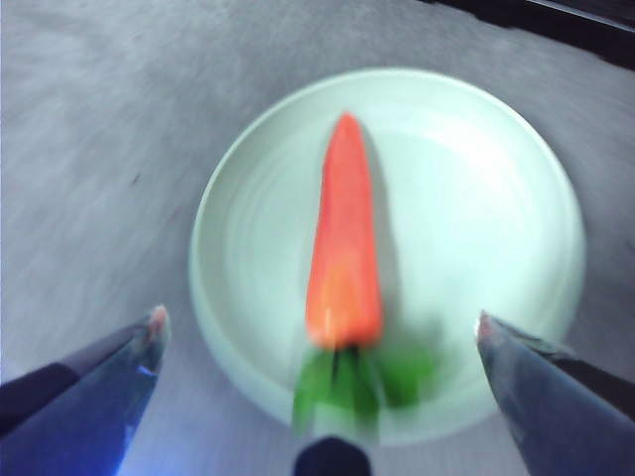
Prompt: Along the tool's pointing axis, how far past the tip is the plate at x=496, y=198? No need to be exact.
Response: 117 mm

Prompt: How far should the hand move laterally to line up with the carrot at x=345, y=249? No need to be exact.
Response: right by 10 mm

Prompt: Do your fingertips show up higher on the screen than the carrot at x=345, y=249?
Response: no

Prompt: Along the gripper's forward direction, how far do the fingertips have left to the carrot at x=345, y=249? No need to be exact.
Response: 87 mm

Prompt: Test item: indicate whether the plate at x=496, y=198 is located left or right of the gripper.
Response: right

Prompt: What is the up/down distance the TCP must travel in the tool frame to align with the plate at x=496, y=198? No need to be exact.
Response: up by 4 mm

